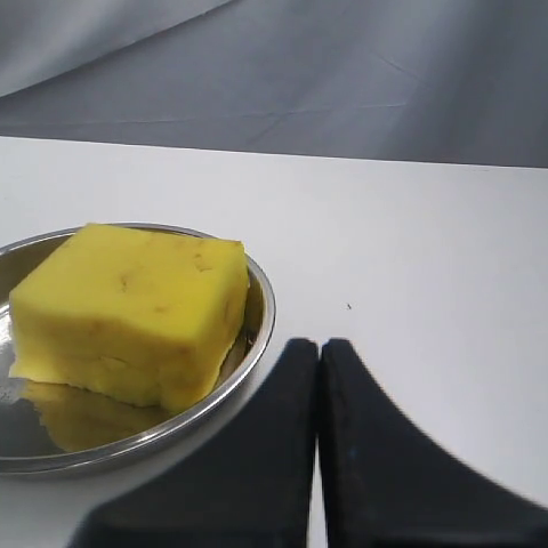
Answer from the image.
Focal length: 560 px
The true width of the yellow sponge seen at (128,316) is 137 mm.
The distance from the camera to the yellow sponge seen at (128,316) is 324 mm.
